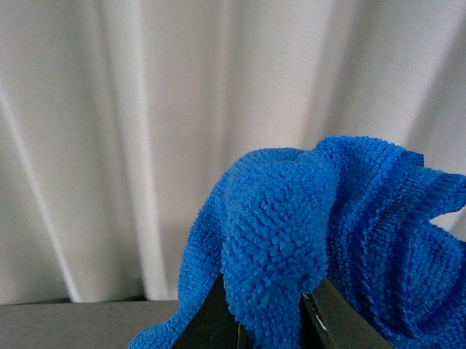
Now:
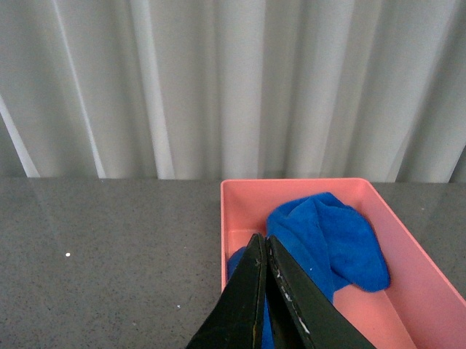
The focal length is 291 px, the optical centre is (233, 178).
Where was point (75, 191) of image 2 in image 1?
[40, 331]
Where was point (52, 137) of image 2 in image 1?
[7, 259]
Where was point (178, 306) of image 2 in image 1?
out of view
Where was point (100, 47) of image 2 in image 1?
[76, 174]
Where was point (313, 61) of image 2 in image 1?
hidden
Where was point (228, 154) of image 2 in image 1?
hidden
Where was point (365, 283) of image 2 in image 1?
out of view
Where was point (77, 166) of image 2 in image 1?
[42, 282]
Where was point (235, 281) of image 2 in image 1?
on the gripper
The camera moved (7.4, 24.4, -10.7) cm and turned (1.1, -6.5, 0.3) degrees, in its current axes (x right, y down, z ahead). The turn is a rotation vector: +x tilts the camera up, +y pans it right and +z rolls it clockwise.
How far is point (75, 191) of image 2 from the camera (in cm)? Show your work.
In image 1: (40, 331)
Lens distortion: small
Corrected for the turn = (40, 331) rotated by (-1.1, 6.5, -0.3) degrees = (84, 329)
Shift in y = 329 - 191 = 138 px
Pixels from centre = 329 - 178 = 151 px
Depth = (focal length * move down - pixels from centre * move ahead) / shift = (291 * 24.4 - 151 * (-10.7)) / 138 = (7100.4 - (-1615.7)) / 138 = 8716.1 / 138 = 63.2 cm
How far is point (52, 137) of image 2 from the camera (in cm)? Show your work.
In image 1: (7, 259)
Lens distortion: small
Corrected for the turn = (7, 259) rotated by (-1.1, 6.5, -0.3) degrees = (55, 260)
Shift in y = 260 - 137 = 123 px
Pixels from centre = 260 - 178 = 82 px
Depth = (focal length * move down - pixels from centre * move ahead) / shift = (291 * 24.4 - 82 * (-10.7)) / 123 = (7100.4 - (-877.4)) / 123 = 7977.8 / 123 = 64.9 cm
